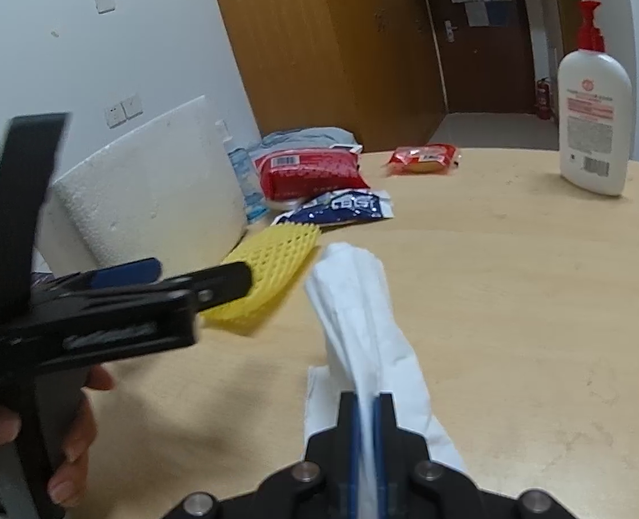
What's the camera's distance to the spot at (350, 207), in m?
0.331 m.
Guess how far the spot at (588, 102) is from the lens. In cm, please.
I'd estimate 22.9 cm.
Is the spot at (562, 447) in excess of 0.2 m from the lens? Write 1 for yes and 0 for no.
0
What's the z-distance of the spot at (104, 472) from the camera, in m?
Estimated at 0.176 m.
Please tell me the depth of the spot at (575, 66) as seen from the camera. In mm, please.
About 225 mm from the camera.
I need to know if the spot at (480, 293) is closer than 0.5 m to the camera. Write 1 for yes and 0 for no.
1
